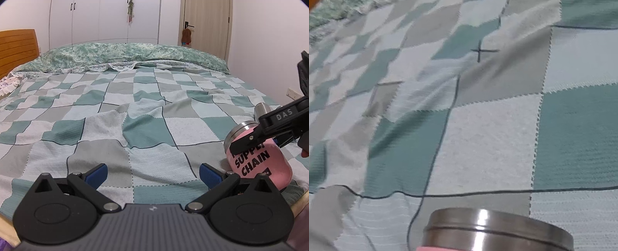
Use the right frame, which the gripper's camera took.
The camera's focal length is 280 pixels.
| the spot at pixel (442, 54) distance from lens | 40.4 cm |
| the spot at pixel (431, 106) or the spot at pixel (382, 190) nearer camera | the spot at pixel (382, 190) |
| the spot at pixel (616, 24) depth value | 28.6 cm |
